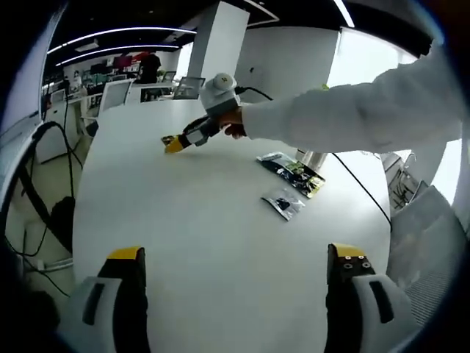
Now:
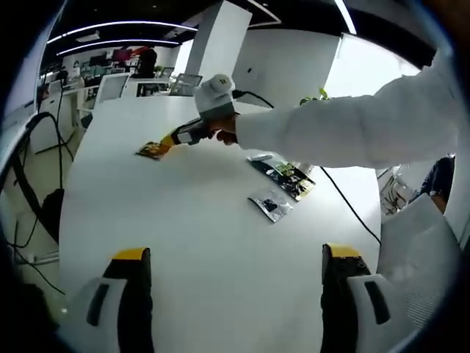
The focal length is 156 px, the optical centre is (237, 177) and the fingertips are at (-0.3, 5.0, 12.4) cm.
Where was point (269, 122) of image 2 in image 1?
[273, 111]
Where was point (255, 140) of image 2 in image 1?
[262, 129]
